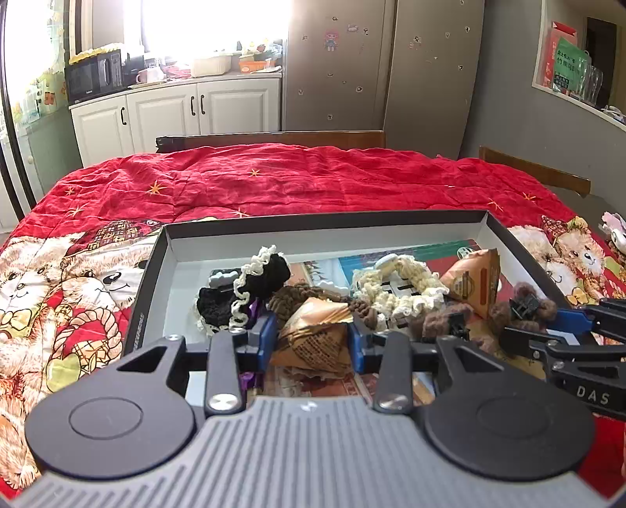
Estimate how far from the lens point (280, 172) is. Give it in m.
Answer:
0.377 m
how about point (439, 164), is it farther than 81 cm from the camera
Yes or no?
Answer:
No
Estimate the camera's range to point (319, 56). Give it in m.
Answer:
1.014 m
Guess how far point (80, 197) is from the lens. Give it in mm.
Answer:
323 mm
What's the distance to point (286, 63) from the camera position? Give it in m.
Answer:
1.021 m
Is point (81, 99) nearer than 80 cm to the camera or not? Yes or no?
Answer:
No
